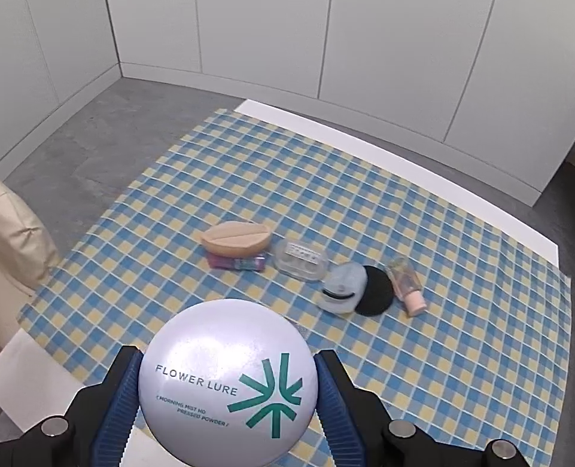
From this vantage point, how far off is the surface at [223, 342]?
=> Approximately 10.5 cm.
Next: the surface at [37, 294] or the surface at [107, 123], which is closer to the camera?
=> The surface at [37, 294].
Is the surface at [204, 58] nearer than 300 cm to the camera or not?
=> Yes.
Given the surface at [422, 158] and the surface at [282, 369], return the one closer to the camera.
=> The surface at [282, 369].
The surface at [204, 58] to the surface at [37, 294], how far?
=> Approximately 120.9 cm.
Is it more than 24 cm from the camera to the surface at [493, 254]?
=> Yes.
